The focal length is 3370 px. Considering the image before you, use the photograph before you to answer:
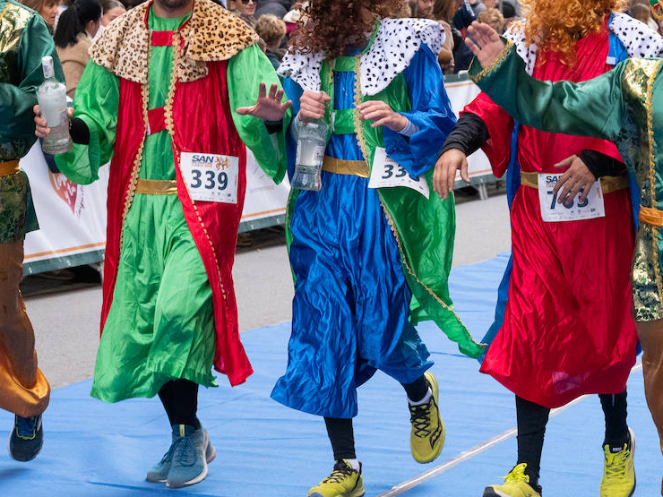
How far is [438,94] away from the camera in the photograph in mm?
11286

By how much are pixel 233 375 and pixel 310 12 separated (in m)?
1.25

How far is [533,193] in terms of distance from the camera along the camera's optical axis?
35.7 feet

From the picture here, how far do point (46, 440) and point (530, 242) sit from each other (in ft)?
8.41

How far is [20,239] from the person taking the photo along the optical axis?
11448 mm

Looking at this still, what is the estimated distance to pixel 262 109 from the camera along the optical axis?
10914mm

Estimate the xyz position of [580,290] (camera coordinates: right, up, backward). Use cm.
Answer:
(79, -13, -1070)

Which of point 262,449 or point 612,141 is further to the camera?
point 262,449

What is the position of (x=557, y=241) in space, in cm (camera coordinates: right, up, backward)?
(72, 2, -1072)

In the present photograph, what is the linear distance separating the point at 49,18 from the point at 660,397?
9.20 meters

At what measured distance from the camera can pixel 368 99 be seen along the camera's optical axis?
36.7 feet

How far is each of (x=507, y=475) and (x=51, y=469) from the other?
66.0 inches

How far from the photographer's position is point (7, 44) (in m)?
11.2

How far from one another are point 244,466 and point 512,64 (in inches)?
93.8

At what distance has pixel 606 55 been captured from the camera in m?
10.7

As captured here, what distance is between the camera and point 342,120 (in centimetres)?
1120

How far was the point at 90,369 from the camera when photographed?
50.5 feet

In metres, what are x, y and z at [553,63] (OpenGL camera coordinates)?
(0.71, 0.59, -10.82)

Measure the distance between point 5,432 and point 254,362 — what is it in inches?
118

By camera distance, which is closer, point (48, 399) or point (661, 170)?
point (661, 170)
